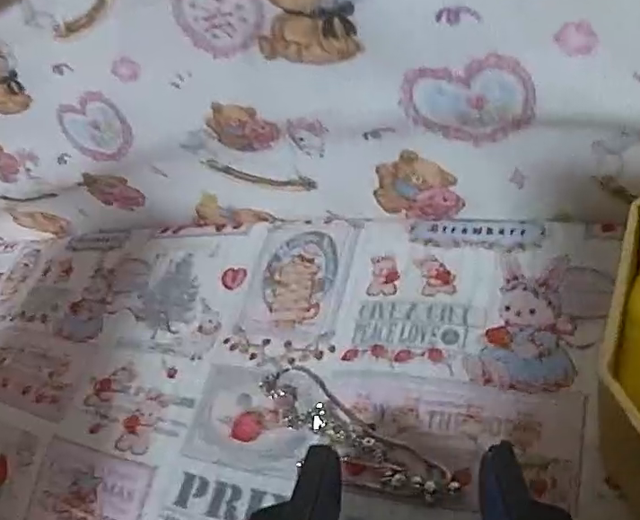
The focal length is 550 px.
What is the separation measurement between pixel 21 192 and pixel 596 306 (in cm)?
24.5

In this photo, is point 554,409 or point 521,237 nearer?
point 554,409

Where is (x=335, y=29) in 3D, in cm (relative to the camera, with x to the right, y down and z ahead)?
(0.2, -6.0, 13.4)

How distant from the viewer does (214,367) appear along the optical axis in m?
0.176

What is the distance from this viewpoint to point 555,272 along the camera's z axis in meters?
0.152

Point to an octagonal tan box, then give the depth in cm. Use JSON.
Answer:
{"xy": [631, 343], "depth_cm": 9.7}

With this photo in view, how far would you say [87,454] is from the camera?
0.170 metres

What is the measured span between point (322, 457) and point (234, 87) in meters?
0.108

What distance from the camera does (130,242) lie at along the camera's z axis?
0.773ft

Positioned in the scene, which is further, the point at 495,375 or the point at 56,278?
the point at 56,278

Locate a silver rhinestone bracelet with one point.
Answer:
(362, 442)

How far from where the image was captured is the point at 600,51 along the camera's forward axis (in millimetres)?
115

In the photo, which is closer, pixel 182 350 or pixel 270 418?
pixel 270 418

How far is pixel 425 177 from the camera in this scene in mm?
169

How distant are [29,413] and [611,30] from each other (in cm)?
23.2

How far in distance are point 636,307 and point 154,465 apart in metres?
0.143

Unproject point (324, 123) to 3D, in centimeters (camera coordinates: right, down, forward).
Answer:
(0.1, -4.1, 16.1)

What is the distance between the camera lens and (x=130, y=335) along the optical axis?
20.0cm

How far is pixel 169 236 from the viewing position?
22.7 centimetres
